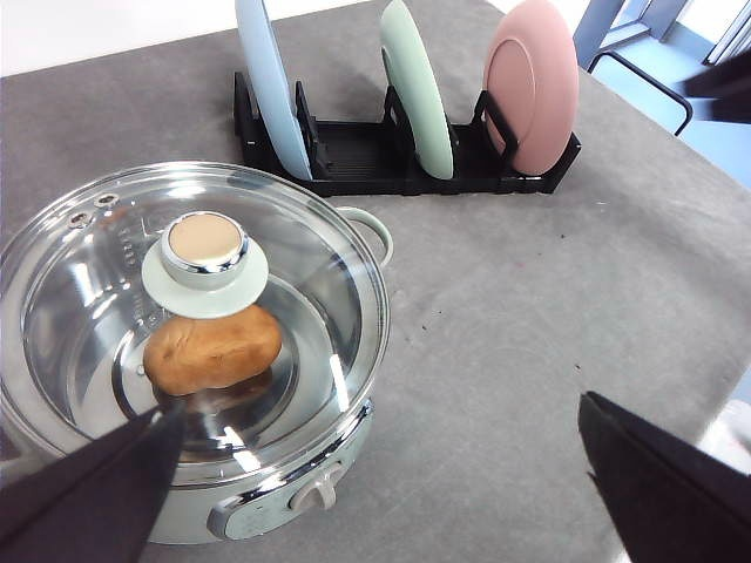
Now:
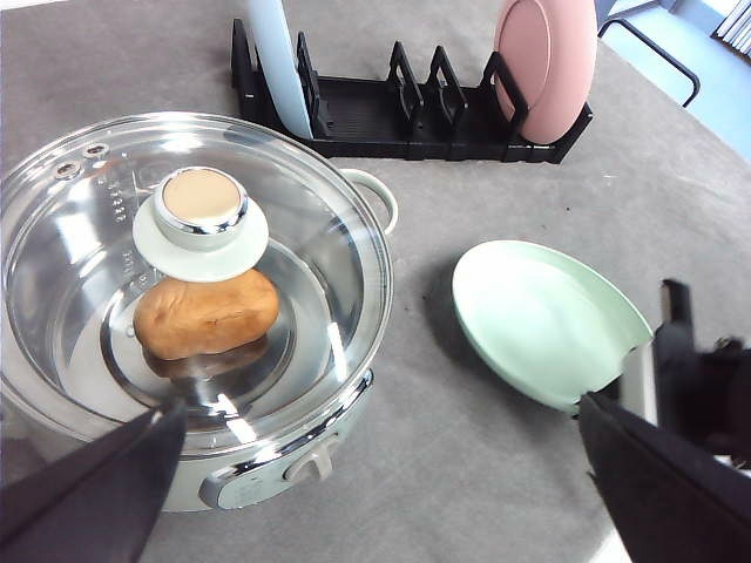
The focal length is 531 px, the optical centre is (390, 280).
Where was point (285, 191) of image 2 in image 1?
[285, 231]
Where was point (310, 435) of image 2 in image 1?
[313, 463]
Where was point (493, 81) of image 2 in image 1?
[484, 118]
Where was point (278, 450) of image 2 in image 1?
[282, 478]
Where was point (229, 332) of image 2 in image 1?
[234, 366]
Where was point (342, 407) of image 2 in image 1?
[342, 435]
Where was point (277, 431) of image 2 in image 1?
[280, 459]
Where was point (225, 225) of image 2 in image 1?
[228, 264]
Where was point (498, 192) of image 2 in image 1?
[493, 223]
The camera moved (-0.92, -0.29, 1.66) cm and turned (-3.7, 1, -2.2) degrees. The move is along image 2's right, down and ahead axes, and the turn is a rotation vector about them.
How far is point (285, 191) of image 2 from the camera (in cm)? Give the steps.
In image 1: (285, 231)
Lens distortion: small
With the camera's turn undone = (285, 231) rotated by (3.7, -1, 2.2) degrees = (277, 192)
Disparity in x = 277 - 285 = -8 px, too small to triangulate
Estimated depth ~ 41.3 cm
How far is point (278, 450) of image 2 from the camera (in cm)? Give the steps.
In image 1: (282, 478)
Lens distortion: small
With the camera's turn undone = (282, 478) rotated by (3.7, -1, 2.2) degrees = (268, 436)
Disparity in y = 436 - 450 = -14 px
Pixels from centre = 436 - 280 = 156 px
Depth = (focal length * move down - pixels from centre * move ahead) / disparity = (531 * (-0.29) - 156 * 1.66) / (-14) = (-153.99 - 258.96) / (-14) = -412.95 / (-14) = 29.5 cm
